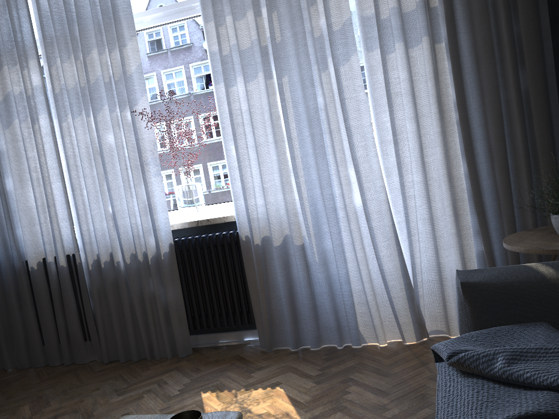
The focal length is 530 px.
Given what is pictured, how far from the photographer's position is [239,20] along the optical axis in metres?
3.02

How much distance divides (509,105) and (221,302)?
6.53 ft

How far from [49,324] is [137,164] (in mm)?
1282

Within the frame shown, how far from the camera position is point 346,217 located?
9.82 ft

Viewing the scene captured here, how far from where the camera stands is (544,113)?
2693 millimetres

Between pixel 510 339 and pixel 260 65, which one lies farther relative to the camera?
pixel 260 65

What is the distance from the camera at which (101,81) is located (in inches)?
131

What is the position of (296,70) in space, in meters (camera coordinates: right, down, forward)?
(0.10, -0.79, 3.01)

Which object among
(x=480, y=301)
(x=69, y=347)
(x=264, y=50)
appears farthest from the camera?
(x=69, y=347)

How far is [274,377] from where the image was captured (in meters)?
2.78

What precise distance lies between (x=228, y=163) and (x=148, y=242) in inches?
28.0

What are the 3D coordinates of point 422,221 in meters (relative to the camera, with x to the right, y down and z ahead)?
(0.79, 0.06, 2.94)

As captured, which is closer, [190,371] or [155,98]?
[190,371]

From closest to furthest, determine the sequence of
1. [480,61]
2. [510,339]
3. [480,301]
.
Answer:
[510,339]
[480,301]
[480,61]

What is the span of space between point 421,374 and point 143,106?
7.21 feet

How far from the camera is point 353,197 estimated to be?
2979mm

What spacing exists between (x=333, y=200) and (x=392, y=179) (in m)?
0.35

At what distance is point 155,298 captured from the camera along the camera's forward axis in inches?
131

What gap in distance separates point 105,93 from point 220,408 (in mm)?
1981

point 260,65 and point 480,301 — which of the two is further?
point 260,65

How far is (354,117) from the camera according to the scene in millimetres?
2905

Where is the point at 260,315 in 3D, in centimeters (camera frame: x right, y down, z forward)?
(-12, 64, 323)

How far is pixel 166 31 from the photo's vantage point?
11.8ft
